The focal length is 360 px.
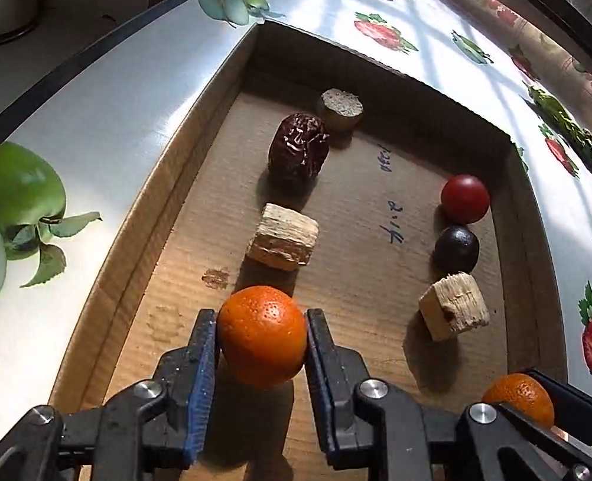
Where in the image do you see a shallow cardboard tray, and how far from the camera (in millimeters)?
(170, 193), 137 millimeters

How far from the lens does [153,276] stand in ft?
0.442

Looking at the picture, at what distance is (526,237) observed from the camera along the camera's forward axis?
196mm

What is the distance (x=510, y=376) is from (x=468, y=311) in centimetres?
3.5

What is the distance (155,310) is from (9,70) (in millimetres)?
1591

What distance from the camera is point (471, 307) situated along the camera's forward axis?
0.141 m

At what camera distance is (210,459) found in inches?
4.25

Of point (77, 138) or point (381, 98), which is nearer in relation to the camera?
point (77, 138)

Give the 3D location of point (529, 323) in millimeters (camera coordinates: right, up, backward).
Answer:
(133, -48, -171)

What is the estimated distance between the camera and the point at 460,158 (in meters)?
0.244

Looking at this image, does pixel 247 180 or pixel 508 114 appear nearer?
pixel 247 180

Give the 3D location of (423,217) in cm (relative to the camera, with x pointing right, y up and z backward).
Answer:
(7.3, 1.2, -19.8)

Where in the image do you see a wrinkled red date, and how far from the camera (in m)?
[298, 152], 0.161 m

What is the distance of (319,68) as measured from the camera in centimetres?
21.2

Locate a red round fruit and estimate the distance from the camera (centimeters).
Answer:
[464, 197], 18.9 centimeters

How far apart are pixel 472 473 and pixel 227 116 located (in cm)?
19.2

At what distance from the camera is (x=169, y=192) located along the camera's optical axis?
132 mm

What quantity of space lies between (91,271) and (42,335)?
33mm

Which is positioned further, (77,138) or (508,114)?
(508,114)

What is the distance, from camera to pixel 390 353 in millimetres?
150

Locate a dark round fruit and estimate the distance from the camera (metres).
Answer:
[456, 249], 0.173 metres

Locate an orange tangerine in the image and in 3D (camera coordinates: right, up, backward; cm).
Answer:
(263,336), at (-0.9, -2.7, -10.0)
